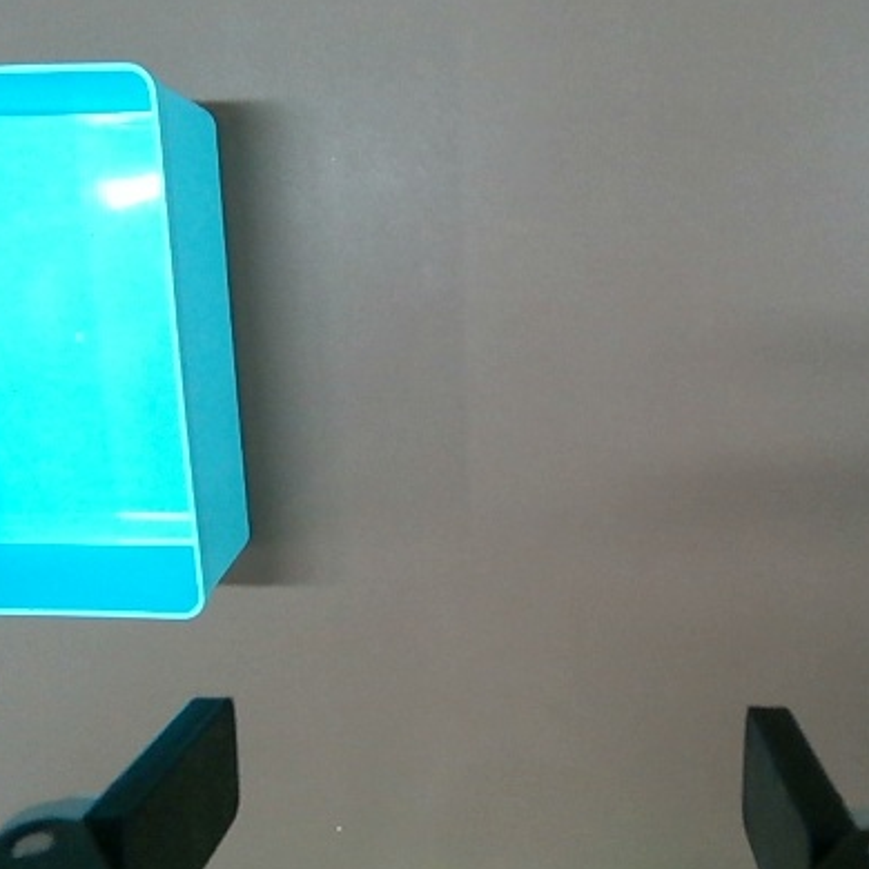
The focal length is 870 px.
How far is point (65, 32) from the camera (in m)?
0.552
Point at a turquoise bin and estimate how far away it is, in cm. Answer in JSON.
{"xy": [36, 442], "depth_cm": 61.5}
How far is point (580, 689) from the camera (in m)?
0.638
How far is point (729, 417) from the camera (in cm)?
59.0
